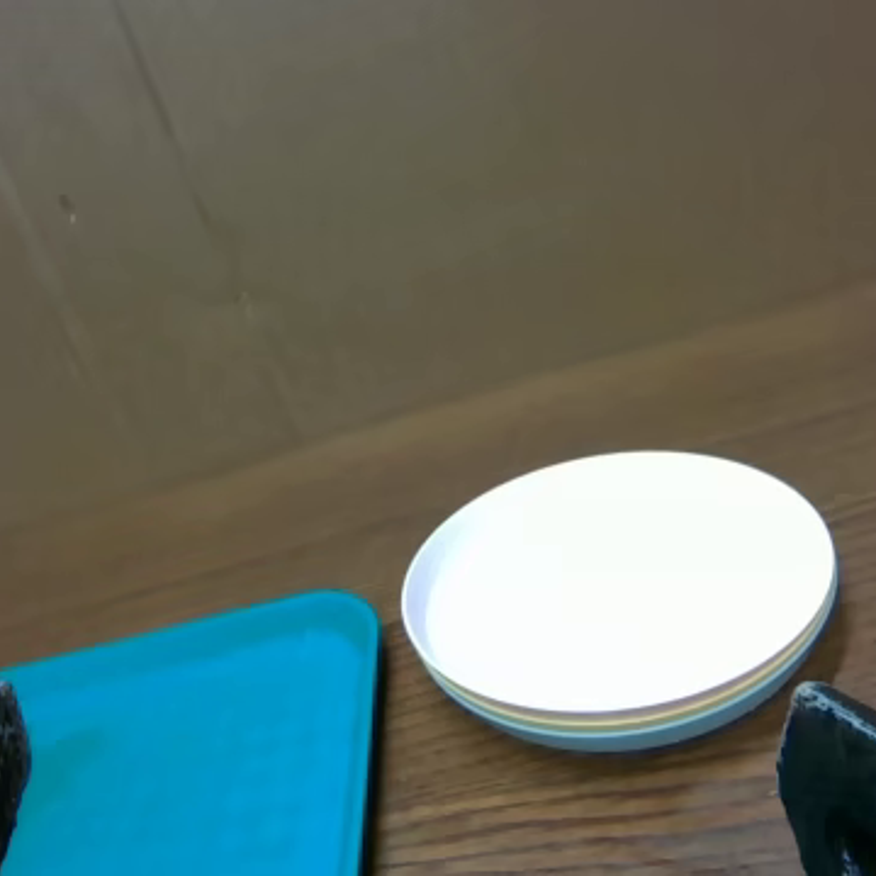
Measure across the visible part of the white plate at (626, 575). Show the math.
Physical size ≈ 17.9 cm
Opposite edges: (405, 612), (832, 553)
Size in pixels = √((832 - 405)² + (612 - 553)²) = 431 px
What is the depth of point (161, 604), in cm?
50.0
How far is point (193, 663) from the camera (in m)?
0.430
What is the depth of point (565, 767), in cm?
29.6
